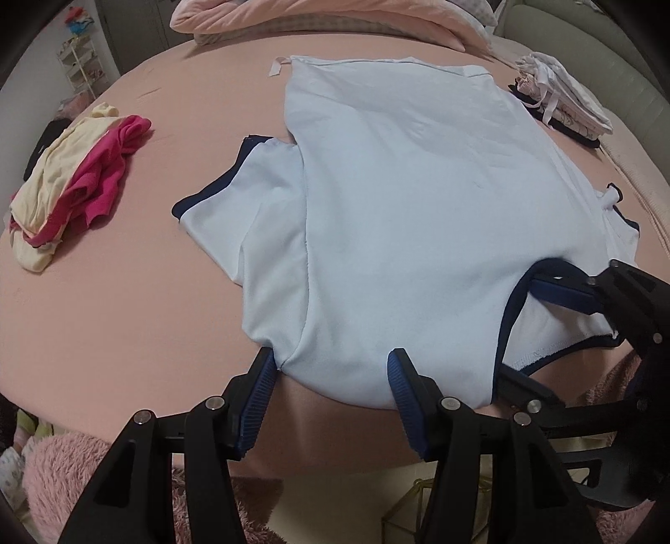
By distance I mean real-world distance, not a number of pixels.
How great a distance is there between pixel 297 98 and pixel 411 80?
17.2 cm

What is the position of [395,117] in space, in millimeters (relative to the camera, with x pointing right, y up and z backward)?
(60, 156, -197)

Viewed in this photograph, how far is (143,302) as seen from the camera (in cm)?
13.8

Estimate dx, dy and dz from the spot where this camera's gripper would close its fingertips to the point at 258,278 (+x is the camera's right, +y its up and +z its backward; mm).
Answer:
(-38, 38, -1)

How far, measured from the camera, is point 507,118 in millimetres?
220

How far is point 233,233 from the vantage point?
5.84 inches

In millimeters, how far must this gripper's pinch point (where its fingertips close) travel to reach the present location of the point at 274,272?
51

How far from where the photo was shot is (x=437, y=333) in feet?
0.40

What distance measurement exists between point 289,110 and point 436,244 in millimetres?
181

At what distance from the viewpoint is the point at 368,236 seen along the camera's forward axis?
140 mm

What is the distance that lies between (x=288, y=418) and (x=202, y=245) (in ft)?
0.38

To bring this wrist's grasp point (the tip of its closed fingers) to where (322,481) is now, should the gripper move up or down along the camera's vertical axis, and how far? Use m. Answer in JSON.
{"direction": "down", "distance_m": 0.061}

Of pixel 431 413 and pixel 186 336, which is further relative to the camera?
pixel 186 336

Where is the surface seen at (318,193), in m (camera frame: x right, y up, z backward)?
(-0.008, 0.055, -0.148)

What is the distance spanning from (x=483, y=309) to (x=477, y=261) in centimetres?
2.7

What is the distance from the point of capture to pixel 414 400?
7.8cm

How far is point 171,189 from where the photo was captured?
178 millimetres

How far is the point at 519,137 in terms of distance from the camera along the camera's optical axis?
194 mm

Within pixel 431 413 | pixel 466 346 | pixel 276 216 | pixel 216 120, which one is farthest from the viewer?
pixel 216 120

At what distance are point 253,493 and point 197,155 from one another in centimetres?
26.4

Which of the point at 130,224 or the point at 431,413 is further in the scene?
the point at 130,224

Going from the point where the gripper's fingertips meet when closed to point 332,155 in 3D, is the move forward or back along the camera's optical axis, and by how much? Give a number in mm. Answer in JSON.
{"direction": "forward", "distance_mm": 33}

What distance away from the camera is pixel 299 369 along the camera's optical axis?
0.12m

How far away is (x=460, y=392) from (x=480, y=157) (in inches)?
7.37

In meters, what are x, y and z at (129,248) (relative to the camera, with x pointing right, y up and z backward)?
(-0.160, 0.029, -0.156)

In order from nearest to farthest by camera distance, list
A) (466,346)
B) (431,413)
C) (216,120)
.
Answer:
1. (431,413)
2. (466,346)
3. (216,120)

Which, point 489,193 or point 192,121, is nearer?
point 489,193
